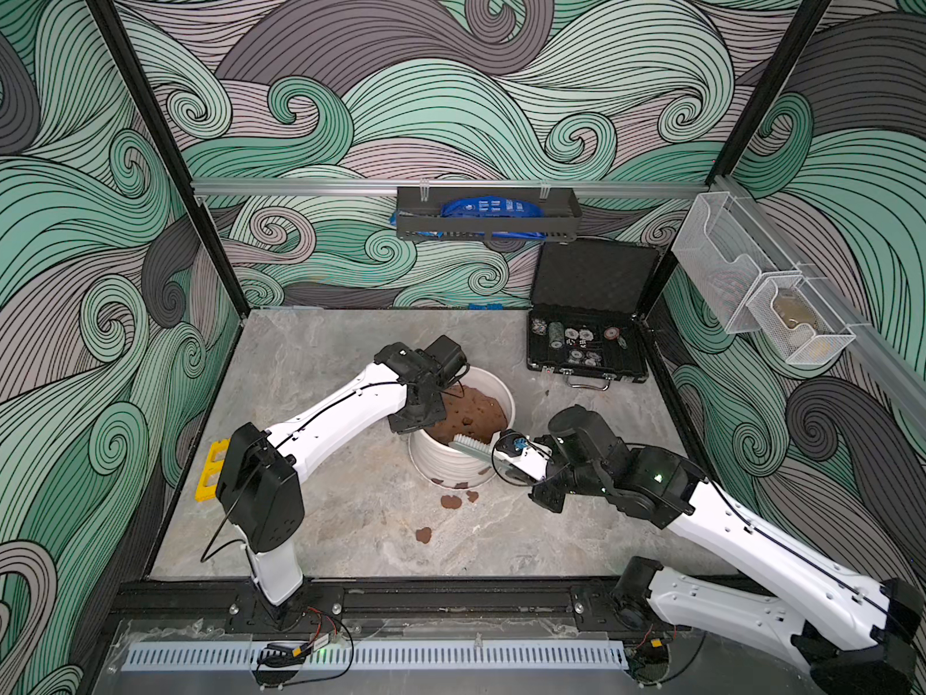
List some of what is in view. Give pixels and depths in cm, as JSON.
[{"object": "open black tool case", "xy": [584, 326], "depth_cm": 119.1}, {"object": "blue item in tray", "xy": [471, 207], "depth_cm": 94.6}, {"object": "white slotted cable duct", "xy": [247, 655], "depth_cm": 70.6}, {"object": "black base rail", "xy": [510, 603], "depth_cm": 77.5}]
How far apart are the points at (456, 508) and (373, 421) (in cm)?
41.0
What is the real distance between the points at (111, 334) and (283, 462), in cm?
53.4
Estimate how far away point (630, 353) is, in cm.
111.3
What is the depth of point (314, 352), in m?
1.14
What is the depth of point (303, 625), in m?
0.72
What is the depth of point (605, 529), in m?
0.84
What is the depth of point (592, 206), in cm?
103.0
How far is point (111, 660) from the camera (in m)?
0.70
